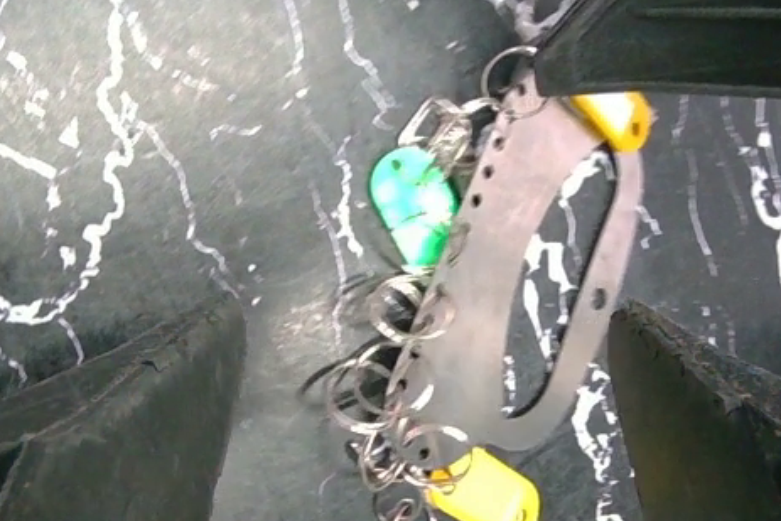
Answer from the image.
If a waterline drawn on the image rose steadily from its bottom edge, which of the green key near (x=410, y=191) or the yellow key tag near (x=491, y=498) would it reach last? the green key
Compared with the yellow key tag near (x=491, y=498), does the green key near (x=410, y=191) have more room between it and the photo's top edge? no
